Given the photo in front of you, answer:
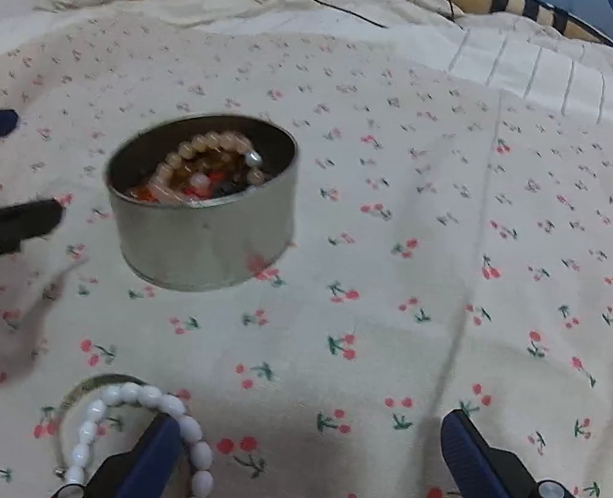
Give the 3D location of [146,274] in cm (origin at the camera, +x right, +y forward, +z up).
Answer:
(-7.8, 17.0, -1.0)

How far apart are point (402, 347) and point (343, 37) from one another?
482mm

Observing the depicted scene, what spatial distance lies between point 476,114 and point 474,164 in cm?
9.4

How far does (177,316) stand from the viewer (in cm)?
15.6

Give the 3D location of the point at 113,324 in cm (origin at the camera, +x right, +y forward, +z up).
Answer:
(-8.8, 15.1, -3.1)

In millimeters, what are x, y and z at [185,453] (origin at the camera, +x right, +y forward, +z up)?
(-44, 113, -71)

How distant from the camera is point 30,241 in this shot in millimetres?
195

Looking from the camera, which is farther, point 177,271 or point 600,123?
point 600,123

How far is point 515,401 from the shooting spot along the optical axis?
0.387ft

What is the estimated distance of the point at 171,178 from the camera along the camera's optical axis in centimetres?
18.1

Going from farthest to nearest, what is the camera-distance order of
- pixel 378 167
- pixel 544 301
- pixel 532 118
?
pixel 532 118, pixel 378 167, pixel 544 301

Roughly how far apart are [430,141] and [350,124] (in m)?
0.065

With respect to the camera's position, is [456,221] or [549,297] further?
[456,221]

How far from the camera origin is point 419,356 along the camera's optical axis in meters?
0.135

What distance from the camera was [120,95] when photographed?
31.8cm

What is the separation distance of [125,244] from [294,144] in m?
0.096

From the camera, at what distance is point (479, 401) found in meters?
0.119

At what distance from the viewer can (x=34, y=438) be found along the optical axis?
0.112 m

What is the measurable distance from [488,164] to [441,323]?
163mm

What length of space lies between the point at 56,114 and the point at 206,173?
29.5 cm

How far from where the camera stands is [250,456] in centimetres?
11.4

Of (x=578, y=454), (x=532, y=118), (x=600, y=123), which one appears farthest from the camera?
(x=600, y=123)
